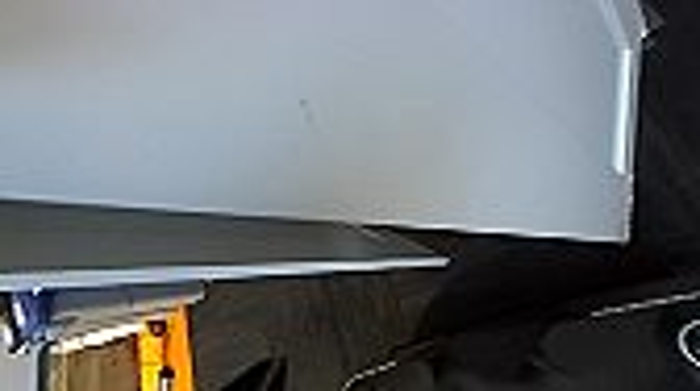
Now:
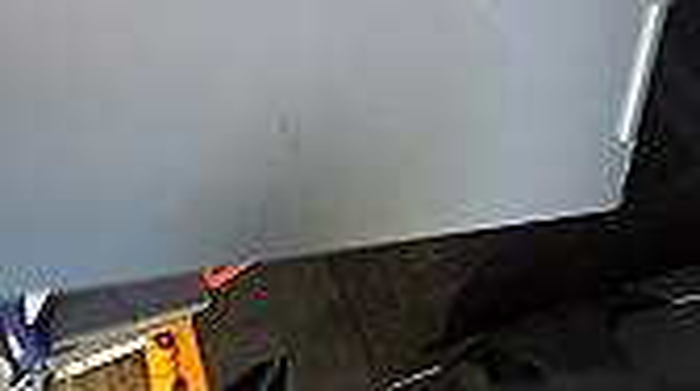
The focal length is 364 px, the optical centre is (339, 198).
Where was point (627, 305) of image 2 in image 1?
[558, 316]
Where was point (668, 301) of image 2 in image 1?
[589, 313]
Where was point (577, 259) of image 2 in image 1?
[536, 279]
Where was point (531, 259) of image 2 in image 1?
[496, 276]
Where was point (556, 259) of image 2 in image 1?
[518, 278]
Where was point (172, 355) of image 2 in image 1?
[163, 344]
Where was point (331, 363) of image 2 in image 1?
[308, 362]
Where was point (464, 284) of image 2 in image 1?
[435, 295]
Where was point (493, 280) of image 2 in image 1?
[462, 293]
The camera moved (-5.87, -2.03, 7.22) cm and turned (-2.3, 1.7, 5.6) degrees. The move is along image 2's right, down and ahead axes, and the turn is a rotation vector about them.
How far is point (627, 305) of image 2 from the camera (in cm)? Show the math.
Same point in image 1: (558, 316)
Lens distortion: small
Corrected for the turn = (558, 316) rotated by (2.3, -1.7, -5.6) degrees = (551, 278)
Parallax in x = 551 - 627 = -76 px
Pixels from centre = 551 - 339 = 212 px
Depth = (focal length · move right - pixels from centre · move ahead) / parallax = (364 · (-5.87) - 212 · 7.22) / (-76) = (-2136.68 - 1530.64) / (-76) = -3667.32 / (-76) = 48.3 cm
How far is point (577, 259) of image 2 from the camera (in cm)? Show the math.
Same point in image 1: (536, 279)
Lens distortion: small
Corrected for the turn = (536, 279) rotated by (2.3, -1.7, -5.6) degrees = (527, 244)
Parallax in x = 527 - 577 = -50 px
Pixels from centre = 527 - 339 = 188 px
Depth = (focal length · move right - pixels from centre · move ahead) / parallax = (364 · (-5.87) - 188 · 7.22) / (-50) = (-2136.68 - 1357.36) / (-50) = -3494.04 / (-50) = 69.9 cm
